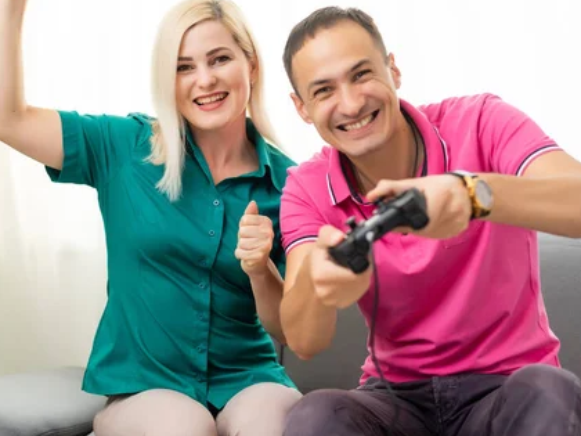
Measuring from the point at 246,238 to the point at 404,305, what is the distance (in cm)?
30

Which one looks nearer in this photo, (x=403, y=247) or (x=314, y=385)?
(x=403, y=247)

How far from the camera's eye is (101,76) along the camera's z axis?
272cm

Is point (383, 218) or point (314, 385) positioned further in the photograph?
point (314, 385)

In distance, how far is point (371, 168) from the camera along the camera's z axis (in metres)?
1.67

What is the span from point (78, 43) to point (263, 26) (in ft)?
1.86

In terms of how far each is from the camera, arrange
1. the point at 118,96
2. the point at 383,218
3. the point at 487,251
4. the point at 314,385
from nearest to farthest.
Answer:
the point at 383,218 → the point at 487,251 → the point at 314,385 → the point at 118,96

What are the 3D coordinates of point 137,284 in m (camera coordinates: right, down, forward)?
(-0.30, 0.13, 1.81)

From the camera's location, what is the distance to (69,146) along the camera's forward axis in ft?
5.93

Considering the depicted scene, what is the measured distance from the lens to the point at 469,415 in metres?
1.57

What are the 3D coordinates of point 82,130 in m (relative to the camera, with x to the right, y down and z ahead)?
(-0.41, -0.17, 1.83)

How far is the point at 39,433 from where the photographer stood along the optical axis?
1810mm

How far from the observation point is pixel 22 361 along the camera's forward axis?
2.82m

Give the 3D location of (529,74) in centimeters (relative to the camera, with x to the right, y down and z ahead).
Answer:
(62, -38, 249)

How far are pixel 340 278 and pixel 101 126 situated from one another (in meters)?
0.78

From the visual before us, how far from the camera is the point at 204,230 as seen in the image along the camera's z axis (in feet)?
5.97

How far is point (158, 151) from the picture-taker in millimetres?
1852

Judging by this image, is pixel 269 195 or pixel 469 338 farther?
pixel 269 195

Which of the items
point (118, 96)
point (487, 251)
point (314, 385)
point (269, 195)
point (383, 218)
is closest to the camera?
point (383, 218)

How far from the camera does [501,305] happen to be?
1609mm

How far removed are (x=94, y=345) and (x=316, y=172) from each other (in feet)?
1.90

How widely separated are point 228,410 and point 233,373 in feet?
0.41

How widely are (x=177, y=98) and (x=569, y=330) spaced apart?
41.3 inches
